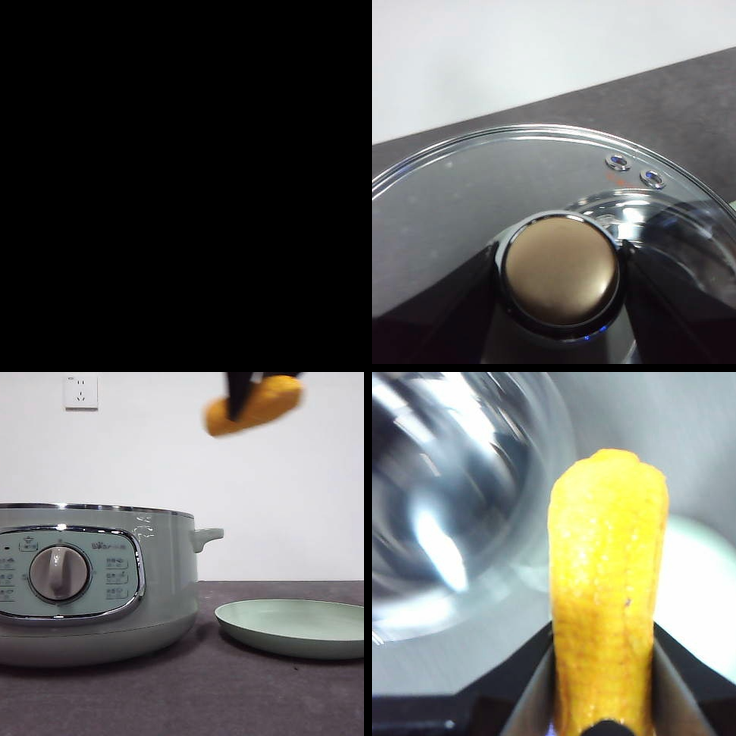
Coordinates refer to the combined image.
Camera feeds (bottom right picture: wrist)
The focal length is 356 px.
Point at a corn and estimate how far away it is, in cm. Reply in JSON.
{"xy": [608, 608], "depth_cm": 9.4}
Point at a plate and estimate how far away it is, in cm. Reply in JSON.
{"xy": [723, 600], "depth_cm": 36.0}
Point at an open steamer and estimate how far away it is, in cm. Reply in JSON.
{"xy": [421, 506], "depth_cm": 32.5}
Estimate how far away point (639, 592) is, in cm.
9.6
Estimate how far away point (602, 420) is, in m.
0.377
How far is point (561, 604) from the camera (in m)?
0.098
